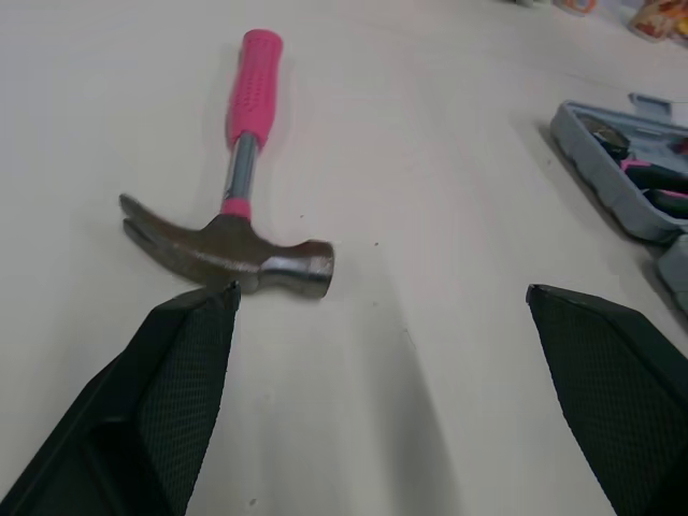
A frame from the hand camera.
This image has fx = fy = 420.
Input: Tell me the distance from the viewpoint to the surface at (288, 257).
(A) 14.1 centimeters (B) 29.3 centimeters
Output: A
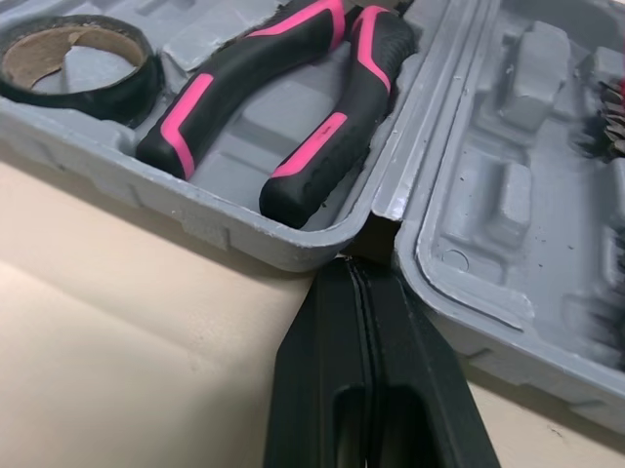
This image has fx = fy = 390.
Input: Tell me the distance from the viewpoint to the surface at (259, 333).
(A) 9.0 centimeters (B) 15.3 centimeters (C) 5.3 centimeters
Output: A
